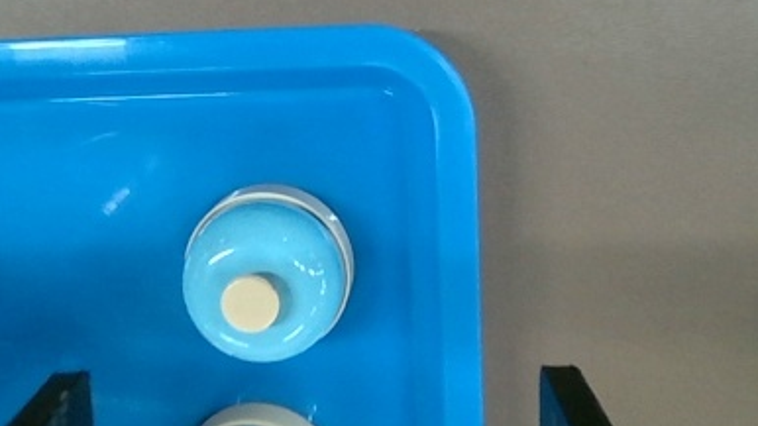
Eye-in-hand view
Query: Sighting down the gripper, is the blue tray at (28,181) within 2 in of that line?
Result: nope
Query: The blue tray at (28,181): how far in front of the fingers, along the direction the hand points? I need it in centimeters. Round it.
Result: 14 cm
